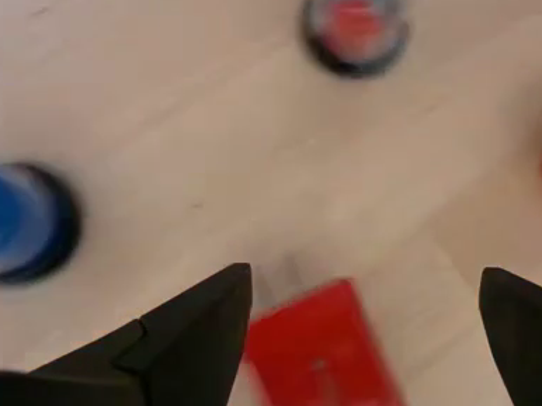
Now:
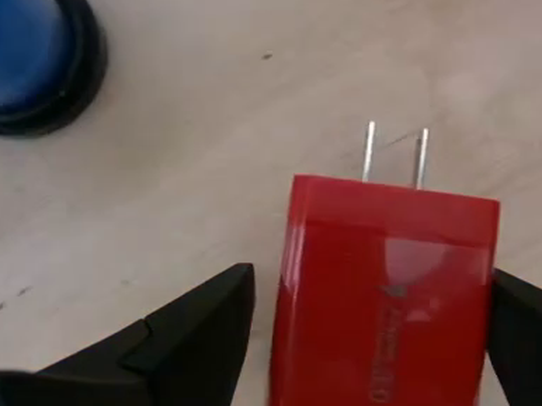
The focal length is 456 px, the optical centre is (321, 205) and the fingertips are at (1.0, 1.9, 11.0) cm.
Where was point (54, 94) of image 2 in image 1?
[52, 252]
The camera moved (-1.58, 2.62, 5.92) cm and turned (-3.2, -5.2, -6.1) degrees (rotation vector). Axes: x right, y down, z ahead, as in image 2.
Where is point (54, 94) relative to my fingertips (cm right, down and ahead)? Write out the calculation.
In image 1: (52, 252)
Lens distortion: small
Without the rotation = (52, 252) rotated by (3.2, 5.2, 6.1) degrees = (104, 200)
Disparity in y = 200 - 94 = 106 px
Pixels from centre = 200 - 205 = -5 px
Depth = (focal length * move down - pixels from centre * move ahead) / disparity = (456 * 2.62 - (-5) * 5.92) / 106 = (1194.72 - (-29.6)) / 106 = 1224.32 / 106 = 11.6 cm
Right of the camera = (x - centre x) * depth / focal length = (54 - 321) * 11.6 / 456 = -6.8 cm
Down from the camera = (y - centre y) * depth / focal length = (94 - 205) * 11.6 / 456 = -2.8 cm
From the fingertips = (right, down, depth) - fingertips = (-6.8, -2.8, 11.6) - (1.0, 1.9, 11.0) = (-7.8, -4.7, 0.6) cm
Between the fingers? no
